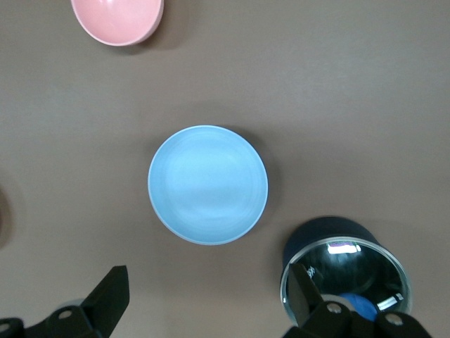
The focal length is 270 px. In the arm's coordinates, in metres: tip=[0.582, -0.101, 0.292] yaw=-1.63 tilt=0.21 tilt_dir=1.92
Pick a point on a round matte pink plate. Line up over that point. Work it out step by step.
Round matte pink plate: at (116, 22)
Going straight down, the gripper lands at: (253, 171)
Offset right in the picture ≈ -0.221 m
Offset up in the picture ≈ 0.239 m
Picture right, in the arm's axes = (cos(yaw), sin(yaw)) = (cos(-1.63), sin(-1.63)) = (-0.059, -0.998)
Picture up, in the arm's axes = (-sin(yaw), cos(yaw)) = (0.998, -0.059)
Move = offset right × picture right + offset up × picture up = -0.221 × (-0.059, -0.998) + 0.239 × (0.998, -0.059) = (0.252, 0.206) m
Target = tip + move = (0.582, -0.101) + (0.252, 0.206) = (0.834, 0.105) m
Length of the move = √(0.252² + 0.206²) = 0.325 m
Lined up already (within 0.02 m)? 0.325 ≥ 0.02, so no
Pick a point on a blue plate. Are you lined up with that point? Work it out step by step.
Blue plate: at (208, 188)
Going straight down, the gripper lands at: (253, 171)
Offset right in the picture ≈ -0.077 m
Offset up in the picture ≈ -0.033 m
Picture right, in the arm's axes = (cos(yaw), sin(yaw)) = (cos(-1.63), sin(-1.63)) = (-0.059, -0.998)
Picture up, in the arm's axes = (-sin(yaw), cos(yaw)) = (0.998, -0.059)
Move = offset right × picture right + offset up × picture up = -0.077 × (-0.059, -0.998) + (-0.033) × (0.998, -0.059) = (-0.028, 0.079) m
Target = tip + move = (0.582, -0.101) + (-0.028, 0.079) = (0.554, -0.022) m
Length of the move = √((-0.028)² + 0.079²) = 0.084 m
Lined up (within 0.02 m)? 0.084 ≥ 0.02, so no
